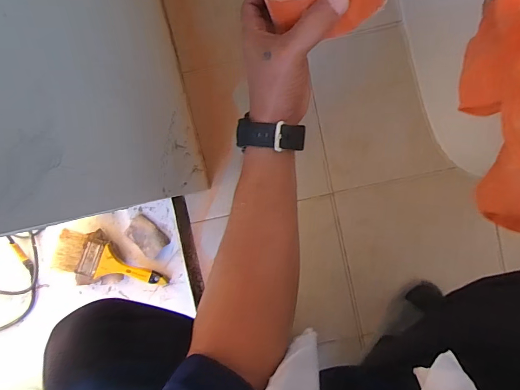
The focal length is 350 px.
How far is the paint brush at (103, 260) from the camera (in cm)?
68.9
